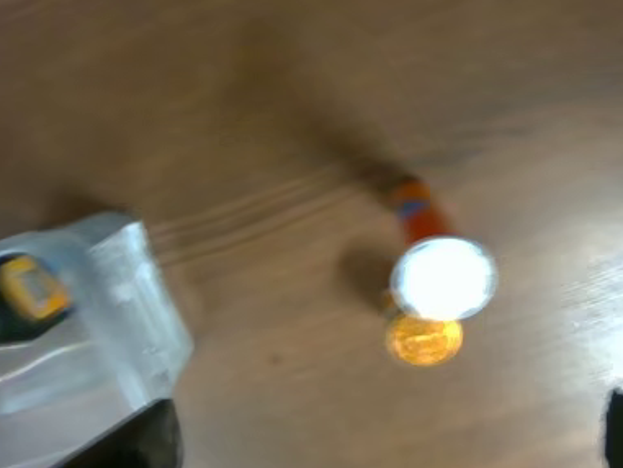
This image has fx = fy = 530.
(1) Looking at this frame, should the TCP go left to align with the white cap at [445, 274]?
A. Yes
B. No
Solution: B. No
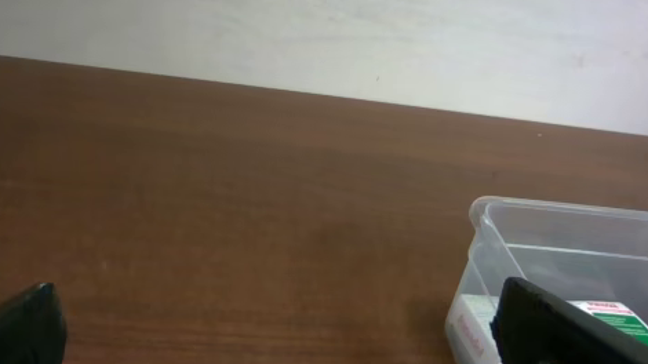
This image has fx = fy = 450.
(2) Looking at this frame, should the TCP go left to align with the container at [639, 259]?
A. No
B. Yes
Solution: A. No
